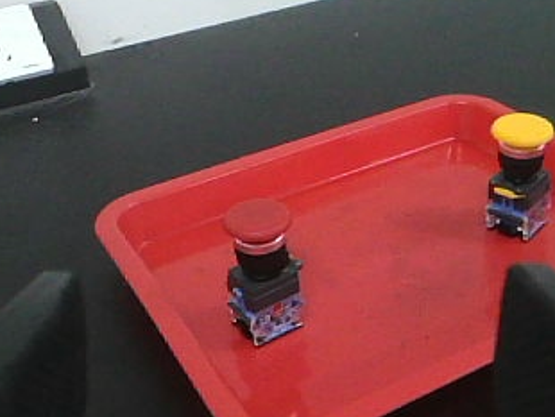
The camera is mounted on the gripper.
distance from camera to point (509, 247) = 580 mm
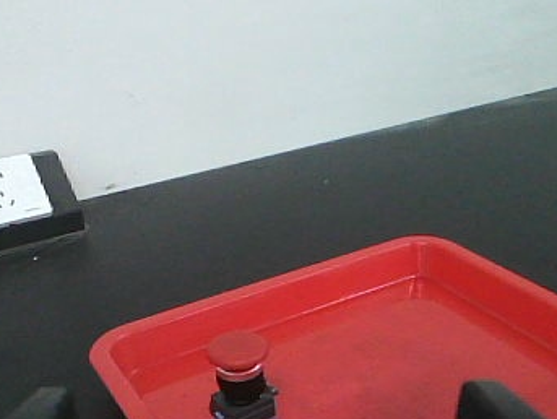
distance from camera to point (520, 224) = 811 mm
